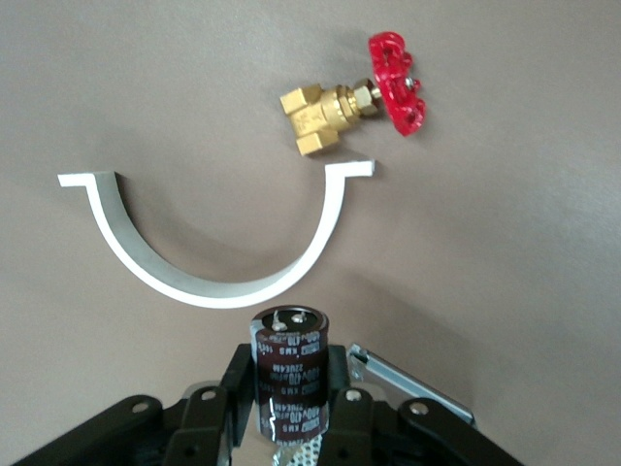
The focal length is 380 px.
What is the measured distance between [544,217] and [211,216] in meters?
0.209

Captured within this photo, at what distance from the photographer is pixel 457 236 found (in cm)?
23.3

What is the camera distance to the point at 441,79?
210 mm

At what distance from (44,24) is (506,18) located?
0.900 ft

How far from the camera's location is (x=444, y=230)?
0.764 feet

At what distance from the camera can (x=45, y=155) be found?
0.856 ft

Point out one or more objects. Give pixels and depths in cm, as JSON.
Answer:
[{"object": "white curved bracket", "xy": [212, 293], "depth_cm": 25.1}, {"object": "red handwheel", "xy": [393, 82], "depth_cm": 17.5}, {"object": "dark cylindrical electrolytic capacitor", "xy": [288, 371], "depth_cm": 13.5}]

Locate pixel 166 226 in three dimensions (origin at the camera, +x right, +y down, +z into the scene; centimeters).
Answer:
(-10.3, -0.7, 26.2)

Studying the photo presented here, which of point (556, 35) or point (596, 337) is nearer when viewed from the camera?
point (556, 35)

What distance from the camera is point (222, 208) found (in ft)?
0.824

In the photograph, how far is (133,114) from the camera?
243 mm

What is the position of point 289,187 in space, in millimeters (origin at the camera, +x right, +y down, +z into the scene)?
(-15, -31, 240)

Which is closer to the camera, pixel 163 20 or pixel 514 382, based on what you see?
pixel 163 20

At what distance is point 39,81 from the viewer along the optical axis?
0.808 ft

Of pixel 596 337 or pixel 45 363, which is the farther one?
pixel 45 363

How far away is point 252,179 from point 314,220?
4.8 cm

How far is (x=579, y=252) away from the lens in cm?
22.4

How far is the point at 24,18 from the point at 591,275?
38.6 centimetres
